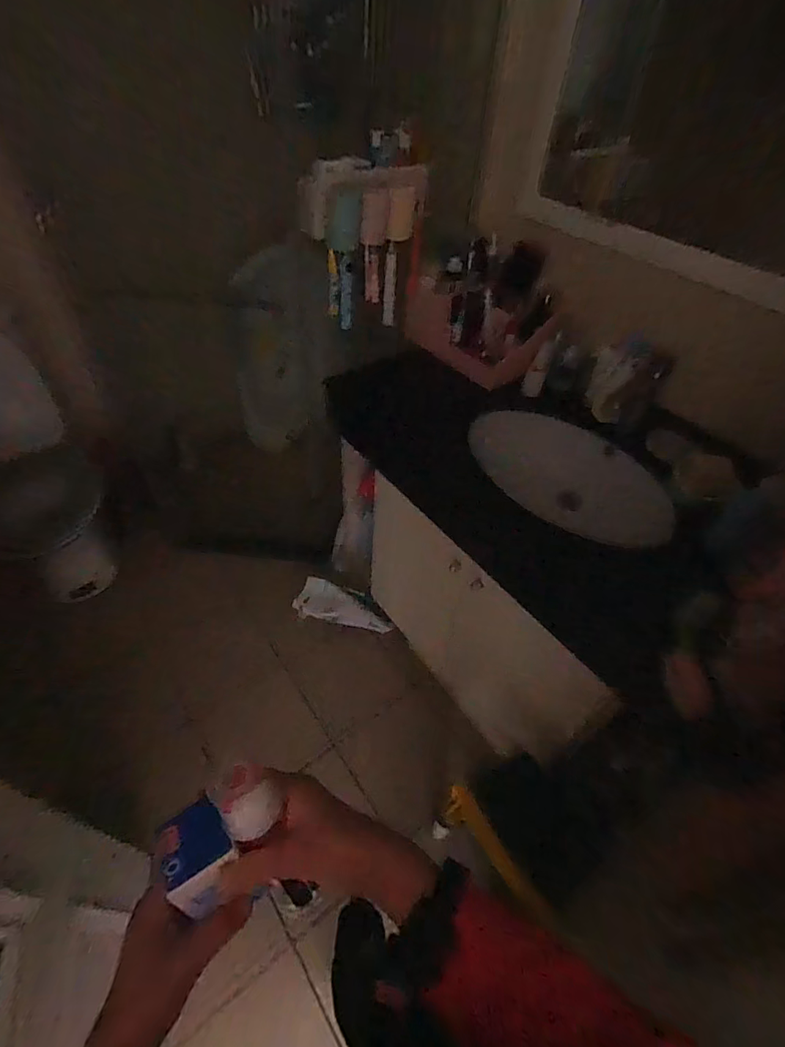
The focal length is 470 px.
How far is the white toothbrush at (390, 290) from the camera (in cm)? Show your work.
Opposite edges: (392, 243), (387, 326)
Physical span parallel to the image plane ≈ 19.8 cm
Span in the image = √((392 − 387)² + (326 − 243)²) = 83 px
Depth = focal length × physical span / span in the image = 470 × 19.8 / 83 = 112.1 cm
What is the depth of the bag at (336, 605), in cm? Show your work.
Opposite edges: (292, 605), (392, 626)
Physical span parallel to the image plane ≈ 32.7 cm
Span in the image = √((392 − 292)² + (626 − 605)²) = 102 px
Depth = focal length × physical span / span in the image = 470 × 32.7 / 102 = 150.7 cm
